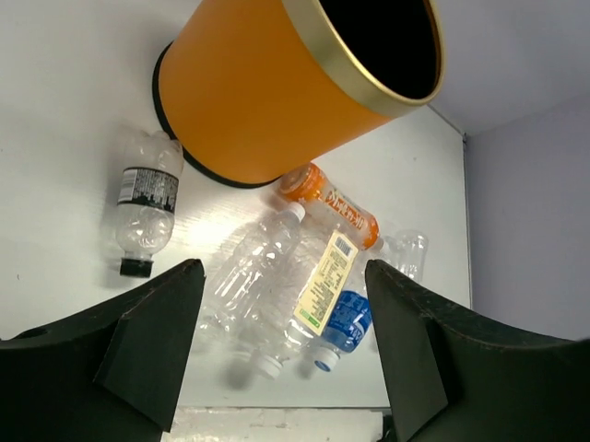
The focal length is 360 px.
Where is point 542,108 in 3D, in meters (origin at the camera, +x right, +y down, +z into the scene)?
(0.634, -0.306, 0.923)

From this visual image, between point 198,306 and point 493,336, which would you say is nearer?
point 493,336

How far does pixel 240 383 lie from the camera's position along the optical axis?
0.447 meters

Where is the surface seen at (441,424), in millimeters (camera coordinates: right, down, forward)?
(31, 42, 76)

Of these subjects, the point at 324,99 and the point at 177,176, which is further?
the point at 177,176

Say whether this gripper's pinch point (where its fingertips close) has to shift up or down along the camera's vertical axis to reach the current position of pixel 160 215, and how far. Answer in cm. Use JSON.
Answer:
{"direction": "up", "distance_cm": 2.8}

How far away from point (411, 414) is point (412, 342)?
19mm

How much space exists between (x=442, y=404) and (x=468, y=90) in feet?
3.270

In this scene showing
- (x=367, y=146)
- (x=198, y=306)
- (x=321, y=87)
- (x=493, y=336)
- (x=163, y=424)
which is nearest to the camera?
(x=493, y=336)

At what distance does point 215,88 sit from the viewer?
366 millimetres

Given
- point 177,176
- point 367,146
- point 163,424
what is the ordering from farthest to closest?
point 367,146, point 177,176, point 163,424

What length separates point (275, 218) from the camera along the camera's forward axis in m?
0.499

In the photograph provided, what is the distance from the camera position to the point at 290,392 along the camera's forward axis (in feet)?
1.614

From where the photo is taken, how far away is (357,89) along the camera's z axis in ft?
0.992

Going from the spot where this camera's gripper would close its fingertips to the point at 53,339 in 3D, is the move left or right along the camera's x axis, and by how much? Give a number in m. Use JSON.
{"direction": "left", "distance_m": 0.040}

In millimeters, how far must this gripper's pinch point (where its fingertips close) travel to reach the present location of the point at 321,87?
210

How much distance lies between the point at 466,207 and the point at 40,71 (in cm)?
93.2

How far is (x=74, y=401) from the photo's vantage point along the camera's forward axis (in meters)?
0.065

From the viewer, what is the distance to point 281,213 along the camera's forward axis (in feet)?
1.645

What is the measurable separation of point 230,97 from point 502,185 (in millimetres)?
853

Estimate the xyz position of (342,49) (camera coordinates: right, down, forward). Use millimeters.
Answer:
(35, -137, 276)

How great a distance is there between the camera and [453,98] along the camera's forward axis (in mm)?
936

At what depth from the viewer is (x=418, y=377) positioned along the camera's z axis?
86mm

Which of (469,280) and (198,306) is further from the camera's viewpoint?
(469,280)

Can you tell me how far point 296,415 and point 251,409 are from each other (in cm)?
7.5

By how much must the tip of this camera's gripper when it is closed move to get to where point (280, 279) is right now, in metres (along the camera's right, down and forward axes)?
(-0.017, 0.055, 0.334)

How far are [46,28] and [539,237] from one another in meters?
0.993
